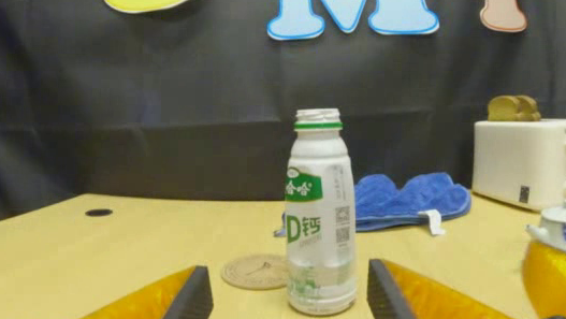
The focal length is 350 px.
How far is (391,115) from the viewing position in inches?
26.51

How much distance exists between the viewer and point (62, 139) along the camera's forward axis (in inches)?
27.11

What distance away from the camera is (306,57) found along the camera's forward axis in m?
0.657

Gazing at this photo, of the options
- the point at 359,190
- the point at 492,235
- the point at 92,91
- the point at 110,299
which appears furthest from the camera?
the point at 92,91

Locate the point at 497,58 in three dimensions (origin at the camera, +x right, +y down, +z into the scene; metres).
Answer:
(0.501, -0.250, 0.652)

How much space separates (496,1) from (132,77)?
877 mm

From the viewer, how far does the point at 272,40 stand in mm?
653

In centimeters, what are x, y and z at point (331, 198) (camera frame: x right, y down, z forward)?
(3.7, 3.4, 26.1)

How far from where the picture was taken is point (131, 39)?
0.653 metres

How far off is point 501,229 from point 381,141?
325mm

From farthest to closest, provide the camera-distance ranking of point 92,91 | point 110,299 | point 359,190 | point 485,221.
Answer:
point 92,91
point 359,190
point 485,221
point 110,299

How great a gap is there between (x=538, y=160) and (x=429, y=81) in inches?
12.05

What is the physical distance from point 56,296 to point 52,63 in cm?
64.1

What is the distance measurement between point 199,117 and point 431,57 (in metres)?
0.510

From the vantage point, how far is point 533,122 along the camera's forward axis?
1.569 ft

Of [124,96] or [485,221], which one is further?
[124,96]

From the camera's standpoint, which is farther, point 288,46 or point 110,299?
point 288,46

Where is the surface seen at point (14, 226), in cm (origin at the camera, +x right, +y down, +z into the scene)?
(-50.3, 16.2, 49.5)

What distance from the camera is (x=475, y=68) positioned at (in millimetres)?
657

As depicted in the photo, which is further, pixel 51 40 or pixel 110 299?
pixel 51 40

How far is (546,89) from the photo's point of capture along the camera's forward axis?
66.0cm

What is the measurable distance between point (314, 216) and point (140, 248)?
32.0 centimetres

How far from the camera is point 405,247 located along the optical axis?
1.393 feet
